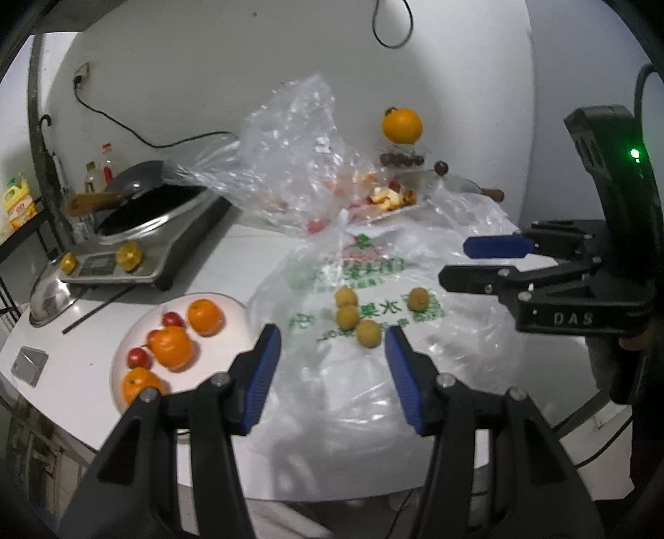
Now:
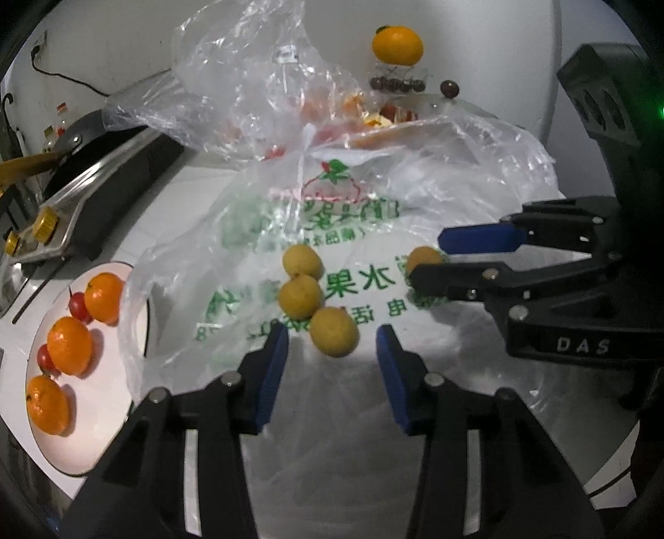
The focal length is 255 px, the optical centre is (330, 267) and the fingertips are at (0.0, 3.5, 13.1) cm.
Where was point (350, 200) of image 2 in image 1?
[372, 259]
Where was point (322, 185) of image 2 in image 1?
[353, 251]
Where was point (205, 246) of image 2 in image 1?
[280, 288]
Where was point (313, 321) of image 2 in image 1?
[356, 330]
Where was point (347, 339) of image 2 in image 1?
[378, 338]
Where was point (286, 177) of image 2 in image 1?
[331, 246]
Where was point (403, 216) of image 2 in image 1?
[405, 269]
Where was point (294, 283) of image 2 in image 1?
[345, 308]
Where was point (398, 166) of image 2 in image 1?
[402, 236]
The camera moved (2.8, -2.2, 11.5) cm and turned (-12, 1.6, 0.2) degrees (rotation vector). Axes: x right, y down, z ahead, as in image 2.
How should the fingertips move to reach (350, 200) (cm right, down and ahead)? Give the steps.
Match in image 1: (372, 259)
Lens distortion: too large to triangulate
Estimated depth ≈ 20.6 cm
Right of the camera ≈ 1.7 cm
Down from the camera ≈ -5.6 cm
From the fingertips = (right, down, depth) − fingertips = (1.7, -5.6, 20.6) − (0.0, 3.5, 13.1) = (1.7, -9.1, 7.5) cm
Would closing now pinch that exact spot? no
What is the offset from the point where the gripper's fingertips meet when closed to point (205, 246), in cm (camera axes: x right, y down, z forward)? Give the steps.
Match in image 1: (280, 288)
Lens distortion: too large to triangulate
Estimated depth ≈ 17.4 cm
Right of the camera ≈ -9.4 cm
Down from the camera ≈ -1.6 cm
From the fingertips = (right, down, depth) − fingertips = (-9.4, -1.6, 17.4) − (0.0, 3.5, 13.1) = (-9.4, -5.1, 4.3) cm
Would closing now pinch that exact spot? no
